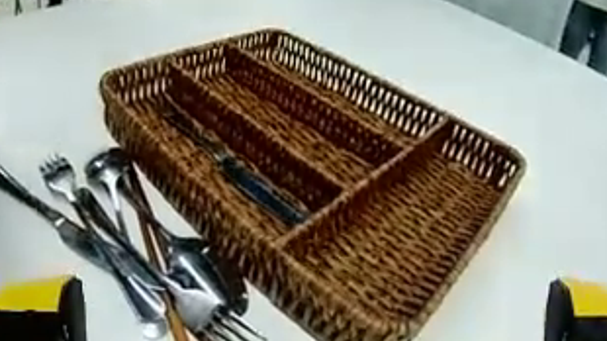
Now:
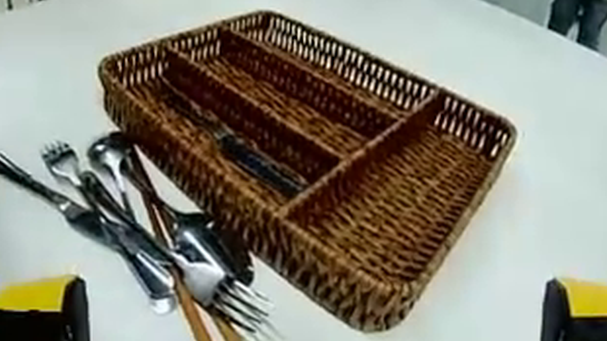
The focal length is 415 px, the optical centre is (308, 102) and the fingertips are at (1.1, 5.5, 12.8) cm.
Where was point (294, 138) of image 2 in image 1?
[296, 164]
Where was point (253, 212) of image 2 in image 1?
[250, 240]
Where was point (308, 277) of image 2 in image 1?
[303, 309]
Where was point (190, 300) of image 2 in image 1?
[182, 327]
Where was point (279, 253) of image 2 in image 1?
[274, 283]
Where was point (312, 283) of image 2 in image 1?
[307, 315]
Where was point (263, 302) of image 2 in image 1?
[255, 334]
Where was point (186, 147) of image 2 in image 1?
[184, 170]
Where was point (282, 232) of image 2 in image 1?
[279, 262]
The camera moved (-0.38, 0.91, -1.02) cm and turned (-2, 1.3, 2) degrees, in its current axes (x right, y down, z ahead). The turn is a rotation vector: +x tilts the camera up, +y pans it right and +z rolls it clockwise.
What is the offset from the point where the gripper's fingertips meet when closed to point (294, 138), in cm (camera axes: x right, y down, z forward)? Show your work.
Match in image 1: (296, 164)
Lens distortion: small
Corrected for the turn = (296, 164) rotated by (2, -1.3, -2) degrees = (289, 150)
Disparity in y = 150 - 138 = 12 px
Pixels from centre = 150 - 102 = 48 px
Depth = (focal length * move down - pixels from centre * move ahead) / disparity = (415 * 0.91 - 48 * (-1.02)) / 12 = (377.65 - (-48.96)) / 12 = 426.61 / 12 = 35.6 cm
Right of the camera = (x - centre x) * depth / focal length = (294 - 308) * 35.6 / 415 = -1.2 cm
Down from the camera = (y - centre y) * depth / focal length = (138 - 102) * 35.6 / 415 = 3.1 cm
Offset = (right, down, depth) - fingertips = (-1.2, 3.1, 35.6) - (1.1, 5.5, 12.8) = (-2.3, -2.4, 22.8) cm
Between the fingers? no
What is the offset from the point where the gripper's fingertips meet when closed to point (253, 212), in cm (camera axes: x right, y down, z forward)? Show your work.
Match in image 1: (250, 240)
Lens distortion: too large to triangulate
Depth by eye: about 26.8 cm
Right of the camera: about -3.6 cm
Down from the camera: about 7.3 cm
Offset = (right, down, depth) - fingertips = (-3.6, 7.3, 26.8) - (1.1, 5.5, 12.8) = (-4.7, 1.8, 14.0) cm
Between the fingers? no
